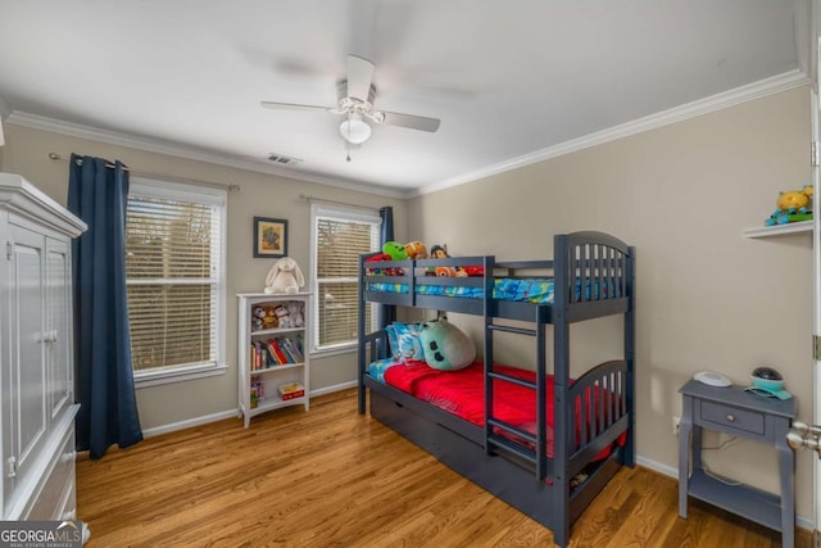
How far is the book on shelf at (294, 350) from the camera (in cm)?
336.7
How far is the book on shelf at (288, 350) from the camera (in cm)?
332.8
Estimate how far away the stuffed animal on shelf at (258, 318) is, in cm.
321.2
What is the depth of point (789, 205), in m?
1.704
